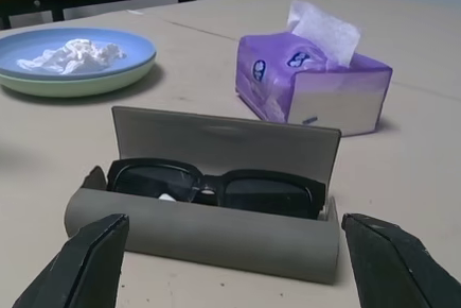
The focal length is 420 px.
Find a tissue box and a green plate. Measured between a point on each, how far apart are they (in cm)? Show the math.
Tissue box: at (278, 83), depth ≈ 34.7 cm
Green plate: at (108, 83), depth ≈ 42.9 cm
Difference across the image ≈ 15.9 cm
Depth difference = 42.9 - 34.7 = 8.2 cm
Distance = √(difference across the image² + depth difference²) = √(15.9² + 8.2²) = 17.9 cm
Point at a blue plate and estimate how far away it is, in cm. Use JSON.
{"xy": [4, 51], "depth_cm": 48.6}
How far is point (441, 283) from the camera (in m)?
0.086
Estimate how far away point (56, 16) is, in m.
1.244
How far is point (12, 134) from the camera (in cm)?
36.2
